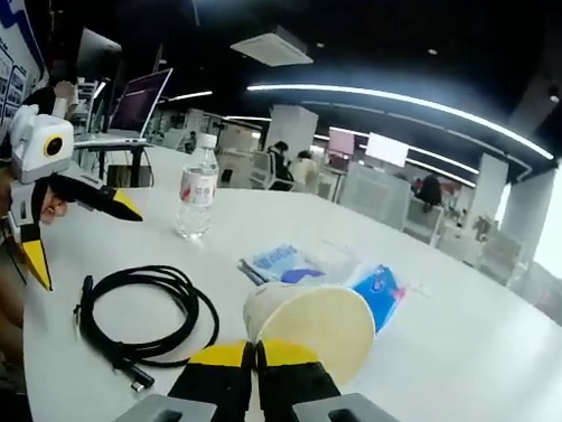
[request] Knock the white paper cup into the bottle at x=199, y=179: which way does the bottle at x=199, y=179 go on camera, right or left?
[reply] left
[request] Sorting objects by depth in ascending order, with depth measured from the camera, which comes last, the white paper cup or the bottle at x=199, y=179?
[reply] the bottle
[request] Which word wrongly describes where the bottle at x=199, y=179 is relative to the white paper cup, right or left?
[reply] right
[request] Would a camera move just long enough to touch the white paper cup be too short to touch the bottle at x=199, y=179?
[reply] yes
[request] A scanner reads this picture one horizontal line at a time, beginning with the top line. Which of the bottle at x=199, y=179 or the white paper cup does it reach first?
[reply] the bottle
